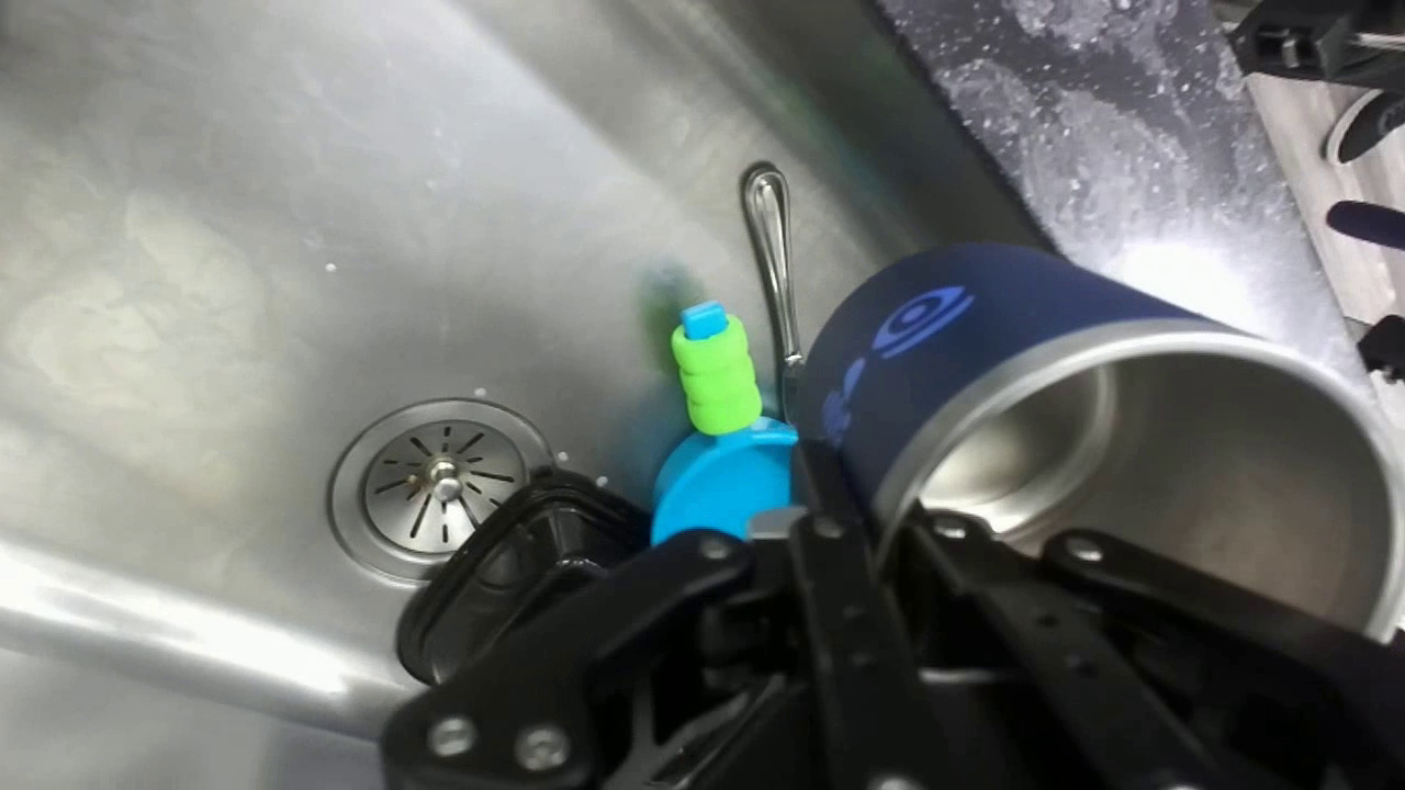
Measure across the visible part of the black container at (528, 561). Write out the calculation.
Actual size ≈ 13.8 cm
Edge pixels: (396, 637), (612, 494)
Size in the image = √((612 − 396)² + (637 − 494)²) = 259 px
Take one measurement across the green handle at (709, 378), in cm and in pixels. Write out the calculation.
Actual size ≈ 3.4 cm
Edge pixels: (683, 385), (753, 367)
Size in the image = √((753 − 683)² + (385 − 367)²) = 72 px
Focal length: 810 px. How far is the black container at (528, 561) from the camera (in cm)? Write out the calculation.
Depth = focal length × actual size ÷ size in the image = 810 × 13.8 ÷ 259 = 43.2 cm
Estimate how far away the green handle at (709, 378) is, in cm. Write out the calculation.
Depth = focal length × actual size ÷ size in the image = 810 × 3.4 ÷ 72 = 38.2 cm
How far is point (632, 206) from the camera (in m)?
0.368
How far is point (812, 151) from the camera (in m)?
0.385
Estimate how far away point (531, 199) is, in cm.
35.1
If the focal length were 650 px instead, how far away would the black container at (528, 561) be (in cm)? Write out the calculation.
Depth = focal length × actual size ÷ size in the image = 650 × 13.8 ÷ 259 = 34.6 cm
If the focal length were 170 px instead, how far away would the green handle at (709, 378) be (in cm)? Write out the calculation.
Depth = focal length × actual size ÷ size in the image = 170 × 3.4 ÷ 72 = 8.0 cm
